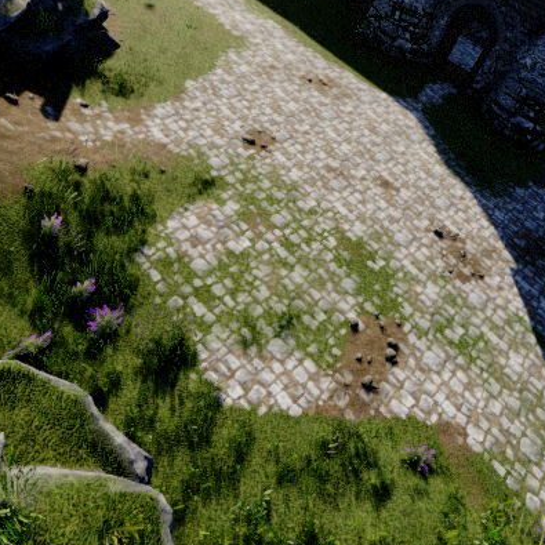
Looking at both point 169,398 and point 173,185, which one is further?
point 173,185

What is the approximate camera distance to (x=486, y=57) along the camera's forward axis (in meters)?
19.8

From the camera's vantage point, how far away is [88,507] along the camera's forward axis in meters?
6.75

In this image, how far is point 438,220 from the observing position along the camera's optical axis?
1428cm

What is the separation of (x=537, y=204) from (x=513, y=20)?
8928 millimetres

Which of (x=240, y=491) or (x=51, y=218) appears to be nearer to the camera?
(x=240, y=491)

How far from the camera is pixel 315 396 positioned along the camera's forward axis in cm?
997

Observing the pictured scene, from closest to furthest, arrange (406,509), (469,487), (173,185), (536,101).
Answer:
(406,509)
(469,487)
(173,185)
(536,101)

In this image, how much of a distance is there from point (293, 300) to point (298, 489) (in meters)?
4.06

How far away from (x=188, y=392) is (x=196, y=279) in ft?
8.73

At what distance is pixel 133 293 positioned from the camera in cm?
1049

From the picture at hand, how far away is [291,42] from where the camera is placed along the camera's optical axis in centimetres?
1939

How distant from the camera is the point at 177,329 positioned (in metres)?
9.88

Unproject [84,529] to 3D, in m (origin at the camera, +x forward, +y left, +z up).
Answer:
(6.60, 2.37, -3.24)

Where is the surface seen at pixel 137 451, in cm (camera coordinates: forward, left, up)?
(805, 215, -284)

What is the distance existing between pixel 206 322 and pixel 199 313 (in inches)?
10.7

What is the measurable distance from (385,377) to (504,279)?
579 centimetres

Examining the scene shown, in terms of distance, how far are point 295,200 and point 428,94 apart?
39.1 feet

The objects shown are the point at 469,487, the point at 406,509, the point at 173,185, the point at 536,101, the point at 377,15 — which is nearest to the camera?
the point at 406,509

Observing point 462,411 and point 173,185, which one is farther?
point 173,185

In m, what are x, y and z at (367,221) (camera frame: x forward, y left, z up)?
(13.48, -3.01, 1.64)

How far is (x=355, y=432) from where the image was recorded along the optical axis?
31.7 feet

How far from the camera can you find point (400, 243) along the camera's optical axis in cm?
1324
